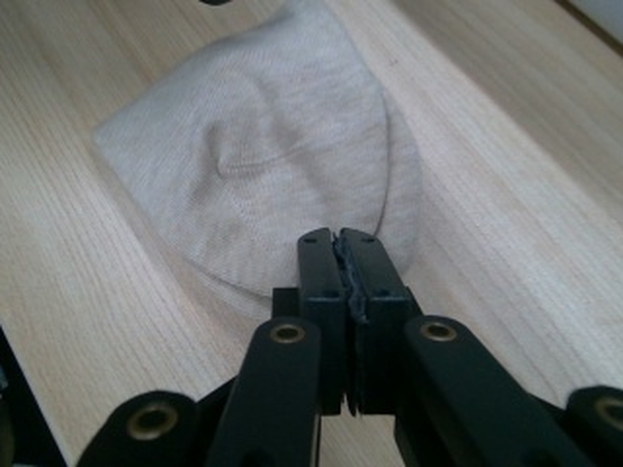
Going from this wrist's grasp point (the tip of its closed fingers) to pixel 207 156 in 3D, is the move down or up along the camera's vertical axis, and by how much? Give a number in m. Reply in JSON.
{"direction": "up", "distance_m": 0.026}

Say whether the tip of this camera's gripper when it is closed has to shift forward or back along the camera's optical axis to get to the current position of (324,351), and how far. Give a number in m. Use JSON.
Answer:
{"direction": "back", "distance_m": 0.044}

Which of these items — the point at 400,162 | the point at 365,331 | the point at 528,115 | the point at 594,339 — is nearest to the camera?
the point at 365,331

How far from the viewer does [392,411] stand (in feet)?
0.233

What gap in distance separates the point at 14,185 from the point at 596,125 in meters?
0.200

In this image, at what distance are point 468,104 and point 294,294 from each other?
0.104 metres

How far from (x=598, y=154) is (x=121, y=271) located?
159mm

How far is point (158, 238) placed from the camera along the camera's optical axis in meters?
0.137

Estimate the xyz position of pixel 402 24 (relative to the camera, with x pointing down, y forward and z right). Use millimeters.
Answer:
(-77, 156, 33)

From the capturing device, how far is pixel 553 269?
0.129 metres

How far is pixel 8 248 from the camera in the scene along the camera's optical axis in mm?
139

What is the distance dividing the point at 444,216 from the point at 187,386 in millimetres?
94

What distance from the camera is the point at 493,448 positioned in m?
0.045

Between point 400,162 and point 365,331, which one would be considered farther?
point 400,162

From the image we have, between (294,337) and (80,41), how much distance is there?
159 mm

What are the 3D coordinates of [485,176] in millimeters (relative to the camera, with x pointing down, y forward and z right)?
(-19, 138, 56)

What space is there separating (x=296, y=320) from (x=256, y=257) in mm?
38

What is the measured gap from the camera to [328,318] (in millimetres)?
68

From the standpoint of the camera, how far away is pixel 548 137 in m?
0.141

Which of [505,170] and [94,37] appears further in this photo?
[94,37]

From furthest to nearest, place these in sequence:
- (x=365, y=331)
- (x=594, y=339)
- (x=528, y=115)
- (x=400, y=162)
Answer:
(x=528, y=115)
(x=594, y=339)
(x=400, y=162)
(x=365, y=331)

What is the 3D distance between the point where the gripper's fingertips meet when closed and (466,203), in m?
0.052

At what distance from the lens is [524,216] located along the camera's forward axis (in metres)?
0.134

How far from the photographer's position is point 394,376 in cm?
6.9

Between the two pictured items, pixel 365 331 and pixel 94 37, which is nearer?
pixel 365 331

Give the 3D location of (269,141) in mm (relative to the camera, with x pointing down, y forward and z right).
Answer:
(-22, 102, -10)

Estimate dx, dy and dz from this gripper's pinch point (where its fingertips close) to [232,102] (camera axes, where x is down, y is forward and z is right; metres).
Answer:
(-0.043, 0.003, -0.027)
